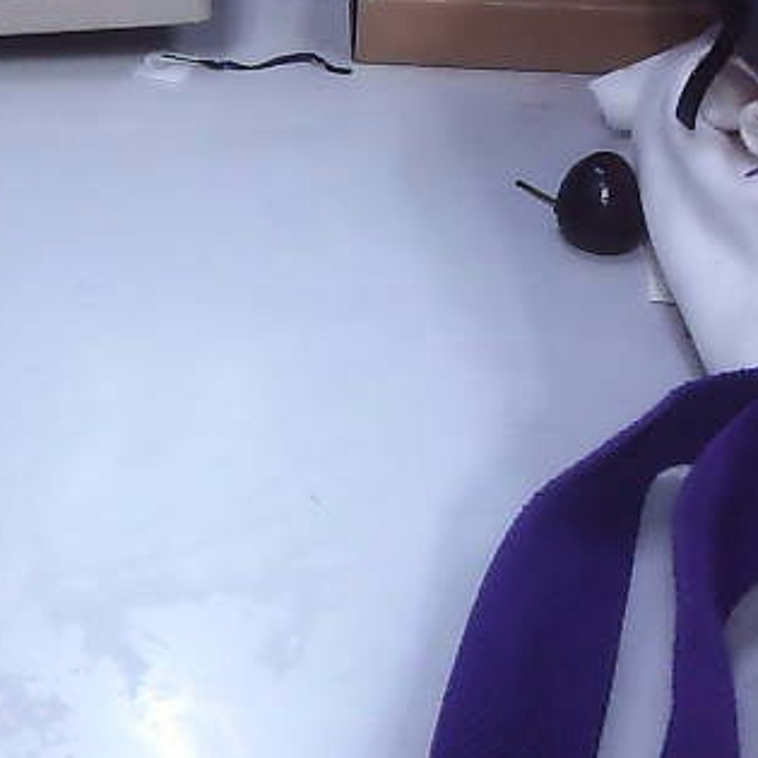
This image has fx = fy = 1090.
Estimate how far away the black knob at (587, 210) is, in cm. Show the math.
True span ≈ 3.0 cm
Opposite edges: (570, 166), (605, 256)
Span in the image = √((605 − 570)² + (256 − 166)²) = 97 px
Distance = focal length × true span / span in the image = 1090 × 3.0 / 97 = 33.7 cm
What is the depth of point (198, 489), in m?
0.284
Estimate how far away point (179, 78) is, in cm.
43.7
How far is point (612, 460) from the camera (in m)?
0.244
